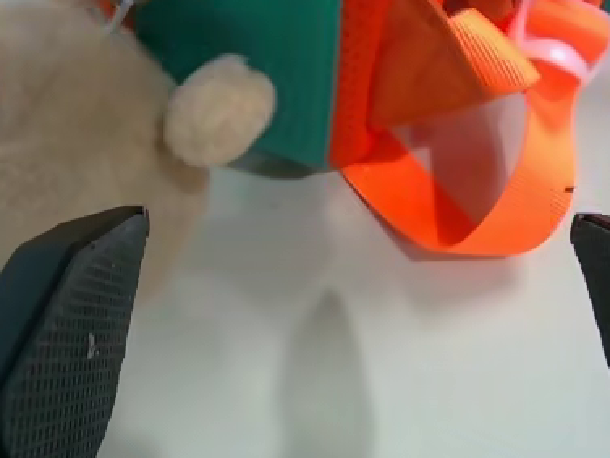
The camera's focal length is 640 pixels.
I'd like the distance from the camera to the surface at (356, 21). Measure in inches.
6 in
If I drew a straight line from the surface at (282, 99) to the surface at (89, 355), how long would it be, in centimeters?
10 cm
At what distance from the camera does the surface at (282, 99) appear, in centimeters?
17 cm
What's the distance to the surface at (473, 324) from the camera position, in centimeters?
19 cm
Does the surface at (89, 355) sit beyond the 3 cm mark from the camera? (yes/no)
yes
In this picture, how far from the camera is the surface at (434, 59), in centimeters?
16 cm
